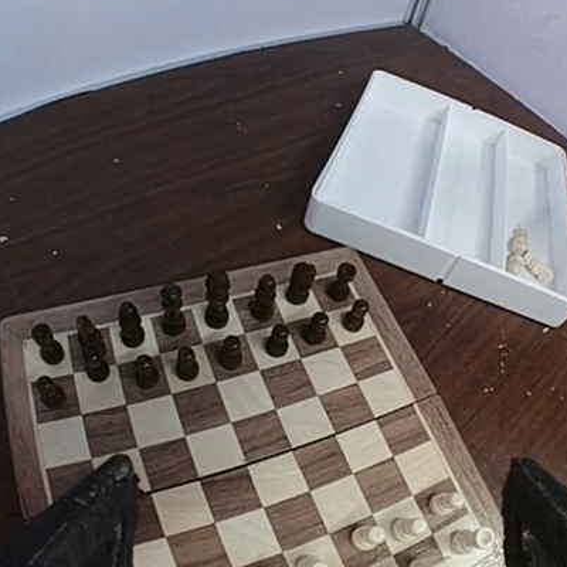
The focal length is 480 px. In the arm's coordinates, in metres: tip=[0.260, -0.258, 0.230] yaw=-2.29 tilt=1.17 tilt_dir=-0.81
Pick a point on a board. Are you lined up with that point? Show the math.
Board: at (199, 440)
Spot straight below the gripper: (253, 554)
Offset right in the picture ≈ -0.038 m
Offset up in the picture ≈ 0.068 m
Picture right, in the arm's axes = (cos(yaw), sin(yaw)) = (cos(-2.29), sin(-2.29)) = (-0.659, -0.752)
Picture up, in the arm's axes = (-sin(yaw), cos(yaw)) = (0.752, -0.659)
Move = offset right × picture right + offset up × picture up = -0.038 × (-0.659, -0.752) + 0.068 × (0.752, -0.659) = (0.076, -0.016) m
Goal = tip + move = (0.260, -0.258) + (0.076, -0.016) = (0.336, -0.274) m
Distance to move = √(0.076² + (-0.016)²) = 0.078 m
Lined up (within 0.02 m)? 0.078 ≥ 0.02, so no
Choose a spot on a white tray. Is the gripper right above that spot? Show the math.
White tray: at (428, 183)
Spot straight below the gripper: (253, 554)
Offset right in the picture ≈ 0.160 m
Offset up in the picture ≈ 0.368 m
Picture right, in the arm's axes = (cos(yaw), sin(yaw)) = (cos(-2.29), sin(-2.29)) = (-0.659, -0.752)
Picture up, in the arm's axes = (-sin(yaw), cos(yaw)) = (0.752, -0.659)
Move = offset right × picture right + offset up × picture up = 0.160 × (-0.659, -0.752) + 0.368 × (0.752, -0.659) = (0.171, -0.363) m
Goal = tip + move = (0.260, -0.258) + (0.171, -0.363) = (0.431, -0.621) m
Distance to move = √(0.171² + (-0.363)²) = 0.401 m
Lined up (within 0.02 m)? 0.401 ≥ 0.02, so no
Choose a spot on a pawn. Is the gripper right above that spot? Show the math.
Pawn: at (51, 393)
Spot straight below the gripper: (253, 554)
Offset right in the picture ≈ -0.132 m
Offset up in the picture ≈ 0.075 m
Picture right, in the arm's axes = (cos(yaw), sin(yaw)) = (cos(-2.29), sin(-2.29)) = (-0.659, -0.752)
Picture up, in the arm's axes = (-sin(yaw), cos(yaw)) = (0.752, -0.659)
Move = offset right × picture right + offset up × picture up = -0.132 × (-0.659, -0.752) + 0.075 × (0.752, -0.659) = (0.143, 0.050) m
Goal = tip + move = (0.260, -0.258) + (0.143, 0.050) = (0.403, -0.208) m
Distance to move = √(0.143² + 0.050²) = 0.151 m
Lined up (within 0.02 m)? 0.151 ≥ 0.02, so no
